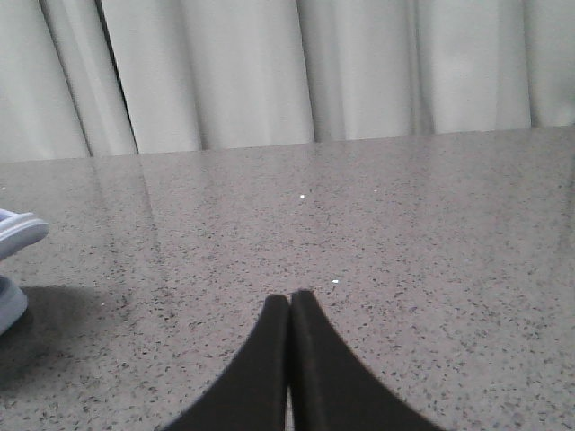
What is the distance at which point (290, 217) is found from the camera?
1.304 ft

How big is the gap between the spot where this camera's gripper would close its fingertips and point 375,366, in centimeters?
12.2

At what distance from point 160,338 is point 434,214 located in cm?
24.3

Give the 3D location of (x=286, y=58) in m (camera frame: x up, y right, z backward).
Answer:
(0.197, -0.006, -0.588)

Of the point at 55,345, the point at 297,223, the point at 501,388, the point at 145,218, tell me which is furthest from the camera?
the point at 145,218

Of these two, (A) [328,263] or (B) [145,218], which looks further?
(B) [145,218]

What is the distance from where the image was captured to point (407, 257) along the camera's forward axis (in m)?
0.316

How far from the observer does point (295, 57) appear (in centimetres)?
58.9

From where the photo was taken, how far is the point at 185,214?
0.429 metres

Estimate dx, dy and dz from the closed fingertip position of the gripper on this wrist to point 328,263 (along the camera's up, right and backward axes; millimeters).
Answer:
(-10, 26, -200)

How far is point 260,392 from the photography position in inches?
2.78

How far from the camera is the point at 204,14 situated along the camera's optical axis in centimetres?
60.3

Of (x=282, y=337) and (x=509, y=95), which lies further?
(x=509, y=95)

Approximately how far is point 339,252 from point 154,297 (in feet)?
0.442

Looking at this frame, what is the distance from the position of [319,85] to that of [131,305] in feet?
1.395

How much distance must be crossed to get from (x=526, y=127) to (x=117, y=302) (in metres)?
0.559

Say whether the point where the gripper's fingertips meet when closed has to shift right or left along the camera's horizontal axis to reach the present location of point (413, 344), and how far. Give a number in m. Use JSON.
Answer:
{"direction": "right", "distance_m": 0.064}

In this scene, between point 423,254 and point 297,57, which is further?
point 297,57

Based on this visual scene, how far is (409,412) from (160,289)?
0.873ft

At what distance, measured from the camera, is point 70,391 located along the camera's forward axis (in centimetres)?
22.6

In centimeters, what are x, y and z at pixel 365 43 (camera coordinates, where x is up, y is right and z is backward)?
(21.1, 9.7, -57.4)

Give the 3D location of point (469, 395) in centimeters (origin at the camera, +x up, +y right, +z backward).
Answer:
(-8.6, 8.1, -20.1)

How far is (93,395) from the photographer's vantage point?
0.730 feet

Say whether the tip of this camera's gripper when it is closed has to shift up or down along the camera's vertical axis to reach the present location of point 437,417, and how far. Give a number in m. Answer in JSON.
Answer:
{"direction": "down", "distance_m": 0.059}

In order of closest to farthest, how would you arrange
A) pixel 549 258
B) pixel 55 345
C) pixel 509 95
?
1. pixel 55 345
2. pixel 549 258
3. pixel 509 95

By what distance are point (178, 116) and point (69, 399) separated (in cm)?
47.2

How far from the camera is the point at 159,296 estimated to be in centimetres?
29.8
